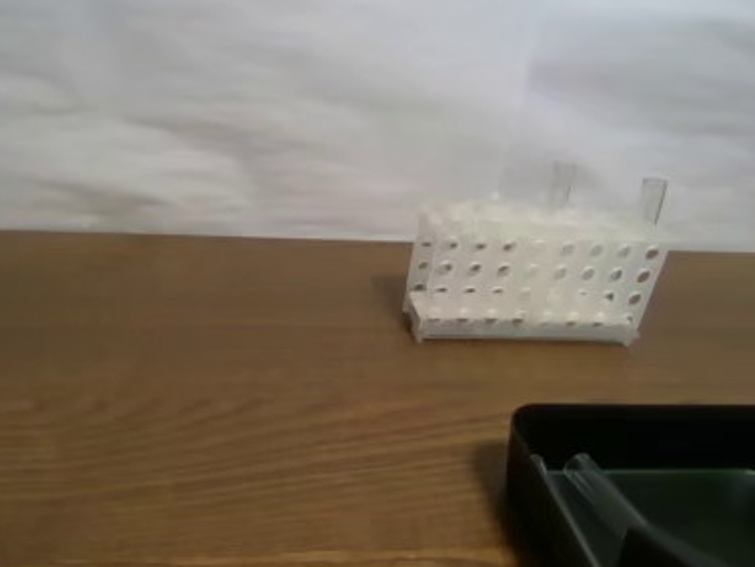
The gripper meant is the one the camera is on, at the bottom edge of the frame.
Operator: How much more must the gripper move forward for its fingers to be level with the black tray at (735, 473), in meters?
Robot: ~0.24 meters
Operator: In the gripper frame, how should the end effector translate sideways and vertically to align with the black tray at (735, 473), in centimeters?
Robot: Right by 25 centimeters; down by 17 centimeters
